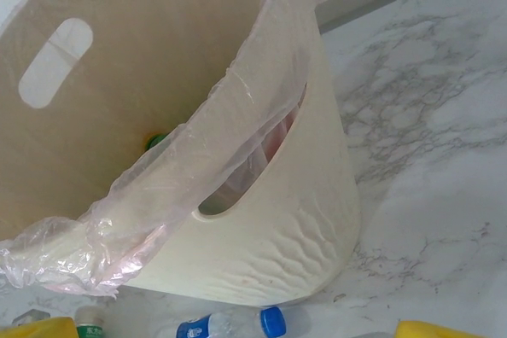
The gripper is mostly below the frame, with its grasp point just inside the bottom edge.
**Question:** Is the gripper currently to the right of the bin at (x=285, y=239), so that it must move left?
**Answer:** no

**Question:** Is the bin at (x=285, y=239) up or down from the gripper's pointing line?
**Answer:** You'd move down.

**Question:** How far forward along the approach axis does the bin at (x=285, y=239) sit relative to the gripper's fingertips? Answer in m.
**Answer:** Something like 0.124 metres.

